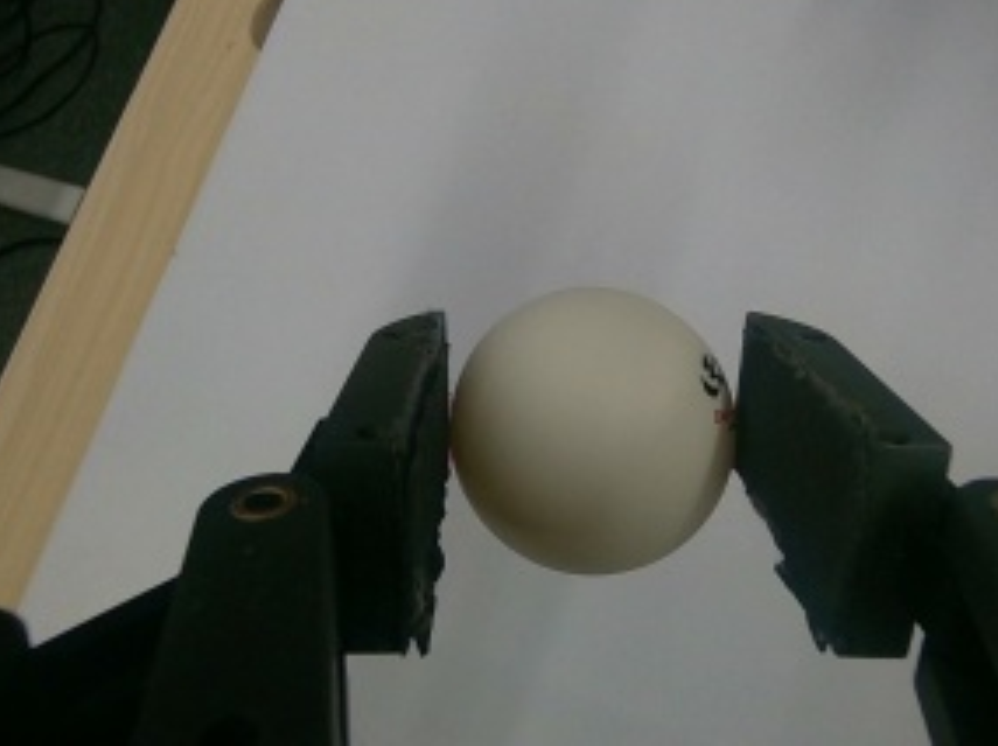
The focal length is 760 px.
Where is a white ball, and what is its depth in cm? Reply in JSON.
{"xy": [593, 439], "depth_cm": 8.2}
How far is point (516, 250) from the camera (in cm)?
33.3
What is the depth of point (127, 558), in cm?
34.4
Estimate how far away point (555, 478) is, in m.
0.08
